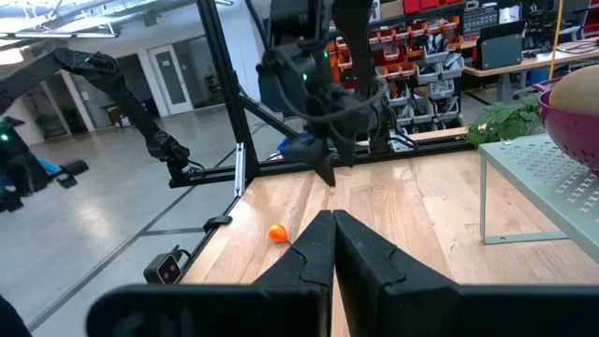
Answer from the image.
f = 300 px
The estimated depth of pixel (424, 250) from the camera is 1.5 feet.
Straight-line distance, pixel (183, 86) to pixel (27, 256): 9.7 feet.
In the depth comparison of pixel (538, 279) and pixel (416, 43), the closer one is pixel (538, 279).
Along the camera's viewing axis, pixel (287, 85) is 1.2 feet out.
